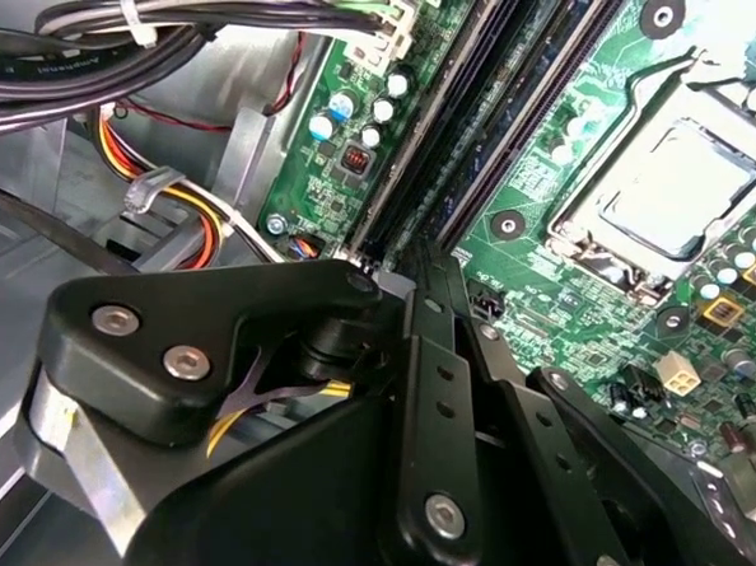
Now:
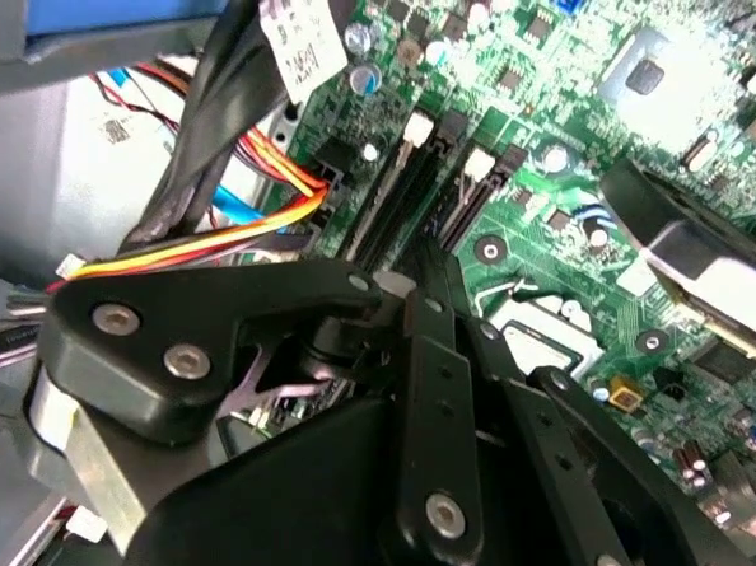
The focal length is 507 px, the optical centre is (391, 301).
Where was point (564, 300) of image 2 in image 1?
[751, 89]
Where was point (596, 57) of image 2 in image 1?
out of view
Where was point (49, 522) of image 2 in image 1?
hidden
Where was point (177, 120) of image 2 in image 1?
out of view
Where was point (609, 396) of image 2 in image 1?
out of view
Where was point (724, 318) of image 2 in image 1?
out of view
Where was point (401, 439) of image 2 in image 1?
on the gripper
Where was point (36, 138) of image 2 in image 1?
out of view
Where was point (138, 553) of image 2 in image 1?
on the gripper
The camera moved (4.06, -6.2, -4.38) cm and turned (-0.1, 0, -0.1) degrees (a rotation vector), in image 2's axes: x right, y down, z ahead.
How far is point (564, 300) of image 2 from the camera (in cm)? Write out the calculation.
In image 1: (751, 89)
Lens distortion: small
With the camera's turn undone = (751, 89) rotated by (0.1, 0, 0.1) degrees = (752, 89)
Parallax in y = 89 - 300 = -211 px
Pixels from centre = 89 - 301 = -212 px
Depth = (focal length * move down - pixels from centre * move ahead) / parallax = (507 * (-6.2) - (-212) * (-4.38)) / (-211) = (-3143.4 - 928.56) / (-211) = -4071.96 / (-211) = 19.3 cm
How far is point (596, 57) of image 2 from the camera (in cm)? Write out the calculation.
In image 1: out of view, so can't triangulate
Depth ≈ 14.5 cm
